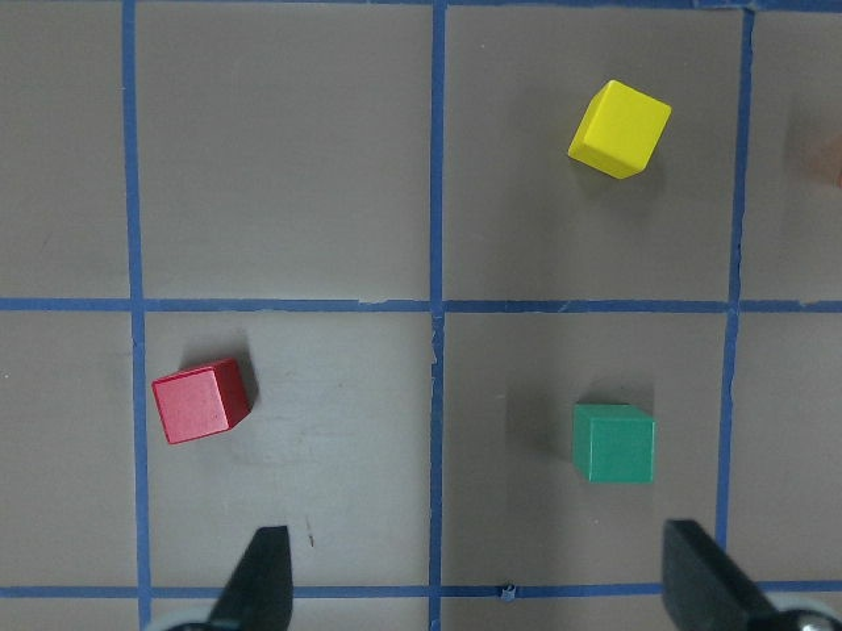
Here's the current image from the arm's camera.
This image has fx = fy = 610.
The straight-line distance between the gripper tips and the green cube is thirty-two centimetres.
